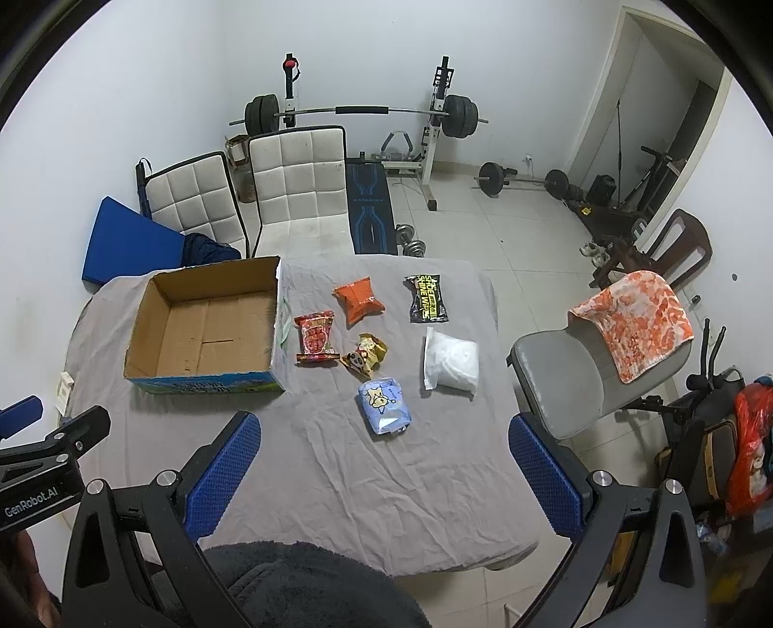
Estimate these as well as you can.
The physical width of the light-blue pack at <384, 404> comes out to 7.2cm.
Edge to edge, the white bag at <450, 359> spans 10.8cm.
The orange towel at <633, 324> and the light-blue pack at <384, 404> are 90.8cm apart.
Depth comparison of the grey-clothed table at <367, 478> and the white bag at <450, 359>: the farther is the white bag.
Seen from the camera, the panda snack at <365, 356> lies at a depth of 54.2cm.
